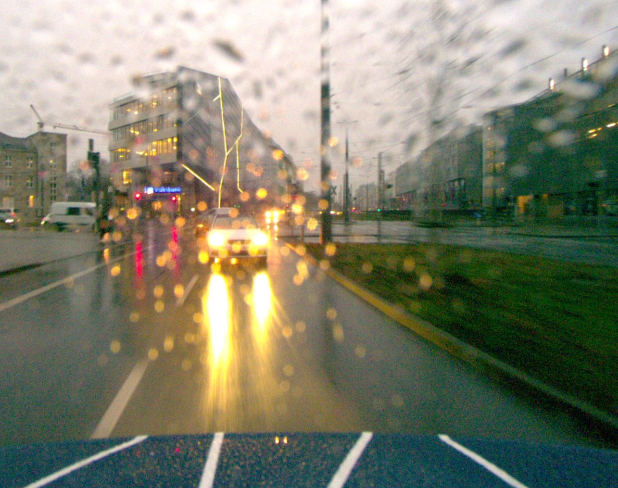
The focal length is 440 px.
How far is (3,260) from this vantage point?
1245 centimetres

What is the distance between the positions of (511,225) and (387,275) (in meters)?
40.4

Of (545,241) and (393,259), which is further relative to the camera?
(545,241)

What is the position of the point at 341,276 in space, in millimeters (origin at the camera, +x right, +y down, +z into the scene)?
(612, 748, 10697)

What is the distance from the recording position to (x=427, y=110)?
333 inches

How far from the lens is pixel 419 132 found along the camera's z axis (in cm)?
858

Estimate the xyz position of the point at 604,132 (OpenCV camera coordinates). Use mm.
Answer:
(41010, -16377, 72425)

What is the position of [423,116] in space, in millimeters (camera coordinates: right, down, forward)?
(2044, -2418, 8751)

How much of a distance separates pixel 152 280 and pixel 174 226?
102 feet

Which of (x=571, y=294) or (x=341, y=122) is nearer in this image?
(x=571, y=294)

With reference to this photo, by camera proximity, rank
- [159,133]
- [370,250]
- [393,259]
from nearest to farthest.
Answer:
[393,259] → [370,250] → [159,133]

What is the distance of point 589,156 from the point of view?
7643 cm

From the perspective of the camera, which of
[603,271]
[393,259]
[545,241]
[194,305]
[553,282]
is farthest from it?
[545,241]

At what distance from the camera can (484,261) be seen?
16.0 m

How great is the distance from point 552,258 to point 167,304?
47.8ft

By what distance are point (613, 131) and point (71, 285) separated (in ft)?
267

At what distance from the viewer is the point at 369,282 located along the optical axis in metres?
9.80

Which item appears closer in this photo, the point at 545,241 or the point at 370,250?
the point at 370,250

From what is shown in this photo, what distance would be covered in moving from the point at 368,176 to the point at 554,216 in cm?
4762

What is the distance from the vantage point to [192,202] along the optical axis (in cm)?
7003

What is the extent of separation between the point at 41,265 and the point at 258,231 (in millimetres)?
7048

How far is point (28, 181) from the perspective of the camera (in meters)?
69.3

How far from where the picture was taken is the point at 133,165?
6673cm
